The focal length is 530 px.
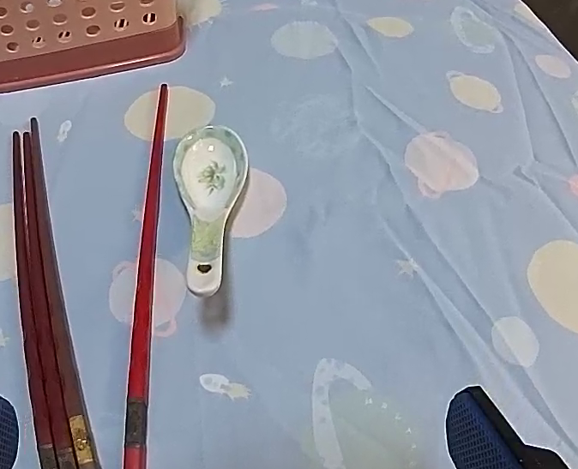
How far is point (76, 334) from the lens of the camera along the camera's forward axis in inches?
8.34

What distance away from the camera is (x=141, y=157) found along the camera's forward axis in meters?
0.278

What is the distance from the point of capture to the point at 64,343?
8.07 inches

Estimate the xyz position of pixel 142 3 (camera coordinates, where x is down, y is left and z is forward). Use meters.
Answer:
(-0.148, 0.090, 0.307)

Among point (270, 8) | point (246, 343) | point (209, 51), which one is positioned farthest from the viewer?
point (270, 8)

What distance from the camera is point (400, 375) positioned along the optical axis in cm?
20.3

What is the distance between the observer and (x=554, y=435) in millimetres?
186

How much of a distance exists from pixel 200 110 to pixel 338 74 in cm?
9.1

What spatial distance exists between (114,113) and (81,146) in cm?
3.1

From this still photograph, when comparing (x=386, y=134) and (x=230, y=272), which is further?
(x=386, y=134)

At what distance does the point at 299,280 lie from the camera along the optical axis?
23.1cm

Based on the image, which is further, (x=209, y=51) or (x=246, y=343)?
(x=209, y=51)

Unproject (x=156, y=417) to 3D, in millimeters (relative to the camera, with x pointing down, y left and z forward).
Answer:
(70, 50, 191)

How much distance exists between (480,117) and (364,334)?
16.7 centimetres

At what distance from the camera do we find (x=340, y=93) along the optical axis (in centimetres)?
31.4

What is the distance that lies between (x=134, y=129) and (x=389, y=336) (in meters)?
0.183

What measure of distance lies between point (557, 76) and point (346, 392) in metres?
0.285

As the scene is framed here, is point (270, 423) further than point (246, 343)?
No

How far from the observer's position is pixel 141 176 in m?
0.270

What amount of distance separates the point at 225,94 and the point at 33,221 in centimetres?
13.7

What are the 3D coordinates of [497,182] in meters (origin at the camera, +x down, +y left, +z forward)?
(-0.028, -0.113, 0.272)

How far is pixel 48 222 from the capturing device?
24.6 cm

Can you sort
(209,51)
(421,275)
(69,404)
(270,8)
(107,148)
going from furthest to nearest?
(270,8) > (209,51) > (107,148) > (421,275) > (69,404)
